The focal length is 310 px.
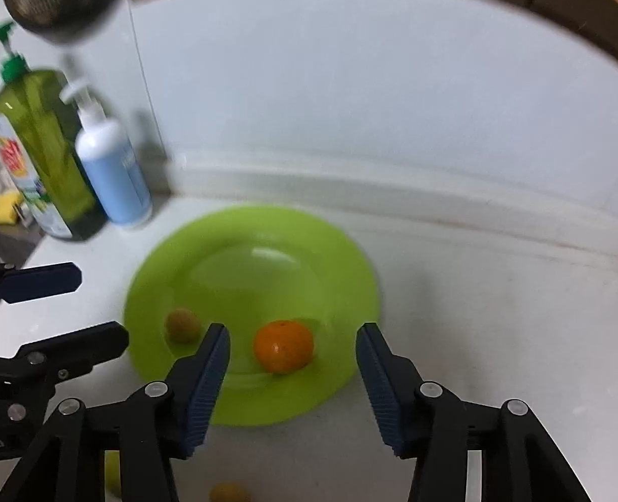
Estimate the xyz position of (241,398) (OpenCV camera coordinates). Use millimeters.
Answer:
(-47, 106, 202)

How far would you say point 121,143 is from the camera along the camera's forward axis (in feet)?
0.858

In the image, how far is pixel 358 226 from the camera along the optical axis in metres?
0.335

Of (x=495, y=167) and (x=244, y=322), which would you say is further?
(x=495, y=167)

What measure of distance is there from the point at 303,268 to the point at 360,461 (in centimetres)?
17.5

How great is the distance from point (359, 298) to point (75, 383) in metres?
0.269

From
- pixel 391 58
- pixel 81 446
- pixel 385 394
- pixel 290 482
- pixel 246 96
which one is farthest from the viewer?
pixel 246 96

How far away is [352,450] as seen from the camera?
0.609ft

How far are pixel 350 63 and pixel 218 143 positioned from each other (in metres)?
0.173

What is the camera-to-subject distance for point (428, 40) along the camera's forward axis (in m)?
0.209

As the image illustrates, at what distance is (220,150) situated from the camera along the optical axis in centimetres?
33.6

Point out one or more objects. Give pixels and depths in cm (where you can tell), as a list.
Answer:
- white counter (465,303): 26.6 cm
- glossy orange mandarin (284,346): 20.1 cm
- small dull brownish-yellow fruit (183,324): 22.4 cm
- yellow sponge (5,207)

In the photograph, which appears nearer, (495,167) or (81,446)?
(81,446)

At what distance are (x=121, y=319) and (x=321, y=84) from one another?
29.4 cm

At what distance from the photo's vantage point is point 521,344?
0.763 ft

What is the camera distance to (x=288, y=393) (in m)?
0.202

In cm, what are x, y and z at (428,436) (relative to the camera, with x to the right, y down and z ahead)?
(3.1, 4.7, 6.5)

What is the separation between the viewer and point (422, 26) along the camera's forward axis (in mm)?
201
